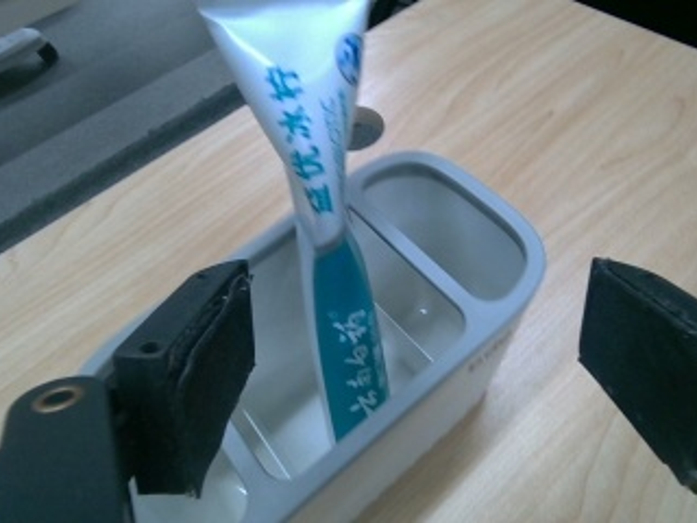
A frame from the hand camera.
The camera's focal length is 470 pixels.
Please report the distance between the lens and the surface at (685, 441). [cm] The depth is 7.0 centimetres.
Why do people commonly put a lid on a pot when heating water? A lid traps heat, so the water boils sooner.
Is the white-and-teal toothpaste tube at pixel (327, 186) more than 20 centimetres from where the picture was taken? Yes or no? no
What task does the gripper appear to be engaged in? Placing or retrieving a toothpaste tube
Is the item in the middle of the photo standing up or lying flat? It is standing roughly upright.
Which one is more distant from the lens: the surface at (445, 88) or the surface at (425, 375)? The surface at (445, 88) is further away.
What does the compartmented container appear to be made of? The container appears to be made of plastic.
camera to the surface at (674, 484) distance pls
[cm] 20.5 centimetres.
